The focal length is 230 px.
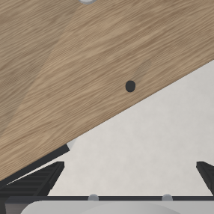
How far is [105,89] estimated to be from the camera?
0.48 metres

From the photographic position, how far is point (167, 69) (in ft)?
1.54

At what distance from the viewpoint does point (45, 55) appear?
0.49m

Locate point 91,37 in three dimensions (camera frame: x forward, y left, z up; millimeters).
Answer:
(487, 30, 147)

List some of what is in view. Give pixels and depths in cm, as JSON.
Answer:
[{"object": "cap", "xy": [130, 86], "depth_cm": 44.2}]

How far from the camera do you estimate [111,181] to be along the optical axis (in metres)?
1.37

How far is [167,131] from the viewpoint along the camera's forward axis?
1362mm

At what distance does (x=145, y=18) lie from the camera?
0.48 meters

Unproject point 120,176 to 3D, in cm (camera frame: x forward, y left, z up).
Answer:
(137.0, -8.9, -41.6)

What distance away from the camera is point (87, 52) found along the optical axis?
0.49 meters

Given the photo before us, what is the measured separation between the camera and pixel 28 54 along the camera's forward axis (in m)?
0.50
